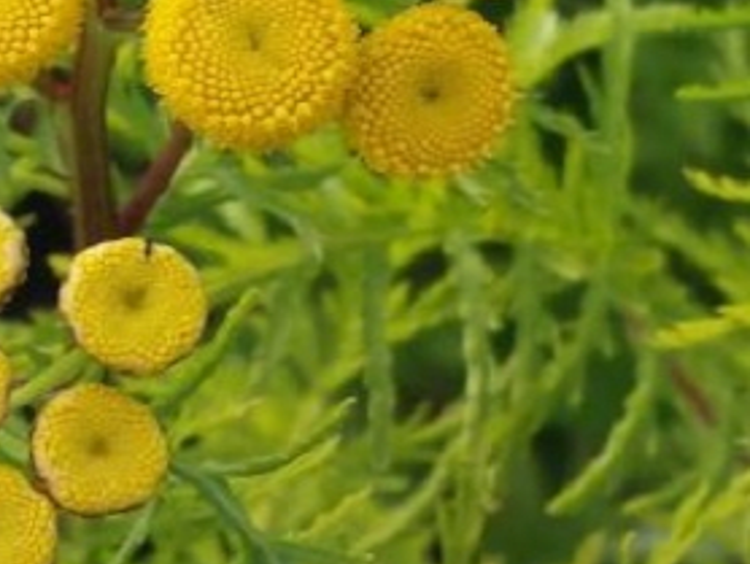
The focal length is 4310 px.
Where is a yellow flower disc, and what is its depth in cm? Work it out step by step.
Location: (249, 49)
Opposite edges: (144, 41), (352, 58)
Size in pixels = sqrt((352 - 144)^2 + (58 - 41)^2) = 209 px
Real size ≈ 1.0 cm
Depth = focal length * real size / size in pixels = 4310 * 1.0 / 209 = 20.6 cm
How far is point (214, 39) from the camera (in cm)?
20.7
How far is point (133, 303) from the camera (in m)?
0.212
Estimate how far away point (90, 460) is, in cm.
21.0
